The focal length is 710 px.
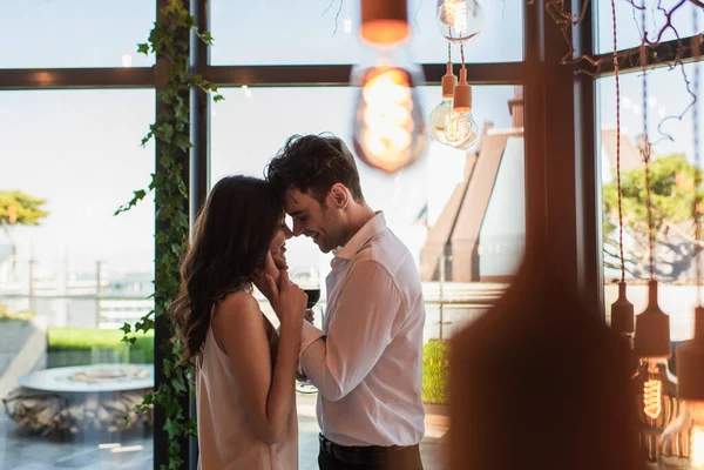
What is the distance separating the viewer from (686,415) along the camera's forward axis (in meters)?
0.37

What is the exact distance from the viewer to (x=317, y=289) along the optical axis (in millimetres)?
1554

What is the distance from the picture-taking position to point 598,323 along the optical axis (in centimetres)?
31

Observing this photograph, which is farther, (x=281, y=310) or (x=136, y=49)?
(x=136, y=49)

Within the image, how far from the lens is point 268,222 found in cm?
143

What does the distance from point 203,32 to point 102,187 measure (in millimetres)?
782

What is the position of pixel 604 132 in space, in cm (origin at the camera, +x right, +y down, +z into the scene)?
(92, -38, 258)

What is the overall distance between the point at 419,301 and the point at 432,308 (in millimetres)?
1289

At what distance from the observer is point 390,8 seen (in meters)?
0.60

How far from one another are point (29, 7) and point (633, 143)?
2487 mm

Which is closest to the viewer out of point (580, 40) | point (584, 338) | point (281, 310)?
point (584, 338)

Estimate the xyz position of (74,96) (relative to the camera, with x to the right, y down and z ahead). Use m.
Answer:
(-1.18, -0.59, 3.00)

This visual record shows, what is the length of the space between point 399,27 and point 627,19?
2138 mm

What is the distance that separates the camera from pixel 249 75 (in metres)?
2.86

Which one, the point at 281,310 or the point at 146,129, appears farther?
the point at 146,129

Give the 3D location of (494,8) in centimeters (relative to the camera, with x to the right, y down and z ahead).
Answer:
(54, -85, 267)

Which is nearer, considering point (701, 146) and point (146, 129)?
point (701, 146)

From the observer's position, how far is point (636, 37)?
2.46 meters

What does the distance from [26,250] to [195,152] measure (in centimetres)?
89

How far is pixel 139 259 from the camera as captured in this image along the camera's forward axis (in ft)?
9.67

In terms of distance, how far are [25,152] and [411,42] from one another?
171cm

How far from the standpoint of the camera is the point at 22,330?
302cm

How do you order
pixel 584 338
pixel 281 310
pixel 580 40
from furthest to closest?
pixel 580 40, pixel 281 310, pixel 584 338
